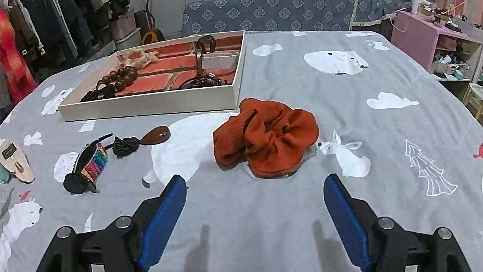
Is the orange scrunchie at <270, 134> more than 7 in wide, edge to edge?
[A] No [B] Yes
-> [A] No
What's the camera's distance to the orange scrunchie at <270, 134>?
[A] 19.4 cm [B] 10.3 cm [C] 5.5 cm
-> [A] 19.4 cm
